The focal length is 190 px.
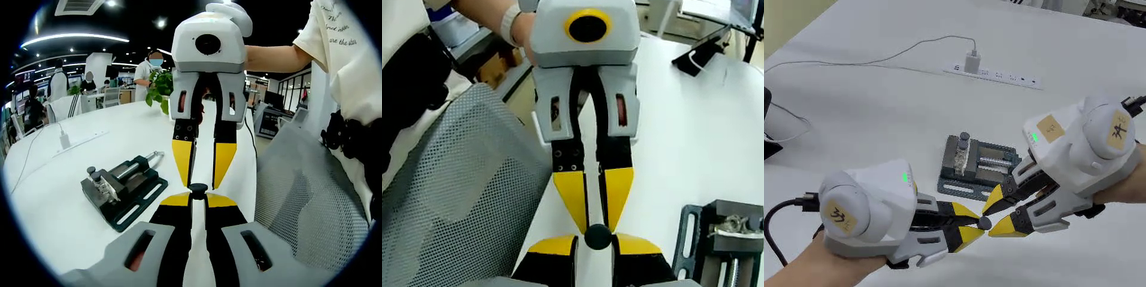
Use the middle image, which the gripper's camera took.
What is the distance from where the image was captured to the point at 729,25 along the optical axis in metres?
0.308

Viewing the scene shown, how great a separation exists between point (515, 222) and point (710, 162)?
0.302 metres

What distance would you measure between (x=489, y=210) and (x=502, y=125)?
11.1cm

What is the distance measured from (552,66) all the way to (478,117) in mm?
119

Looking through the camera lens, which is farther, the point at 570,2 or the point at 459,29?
the point at 459,29

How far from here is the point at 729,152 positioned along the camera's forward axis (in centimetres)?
23.4

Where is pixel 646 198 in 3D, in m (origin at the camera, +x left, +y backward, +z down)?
(-0.093, -0.226, 0.070)

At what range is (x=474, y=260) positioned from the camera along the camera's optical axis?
0.189 m

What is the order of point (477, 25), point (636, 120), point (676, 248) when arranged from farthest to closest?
point (477, 25)
point (676, 248)
point (636, 120)

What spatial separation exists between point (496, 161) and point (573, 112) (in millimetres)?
144

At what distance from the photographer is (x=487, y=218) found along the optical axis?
21.7cm

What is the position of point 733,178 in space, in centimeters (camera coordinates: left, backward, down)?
(-23.8, -20.9, 5.2)

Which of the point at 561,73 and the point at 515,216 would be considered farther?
the point at 515,216

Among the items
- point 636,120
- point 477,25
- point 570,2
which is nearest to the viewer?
point 570,2

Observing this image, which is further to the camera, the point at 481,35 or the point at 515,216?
the point at 481,35

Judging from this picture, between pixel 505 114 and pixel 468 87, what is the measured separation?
6.1 cm

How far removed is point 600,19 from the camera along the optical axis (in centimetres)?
9.3

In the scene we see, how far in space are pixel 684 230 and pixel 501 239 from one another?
0.781ft

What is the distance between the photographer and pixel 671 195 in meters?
0.220

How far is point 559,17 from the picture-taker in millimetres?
92

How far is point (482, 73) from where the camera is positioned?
131.9 centimetres

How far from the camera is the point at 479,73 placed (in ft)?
4.262

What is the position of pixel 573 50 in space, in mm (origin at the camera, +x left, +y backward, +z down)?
(1, -119, -63)
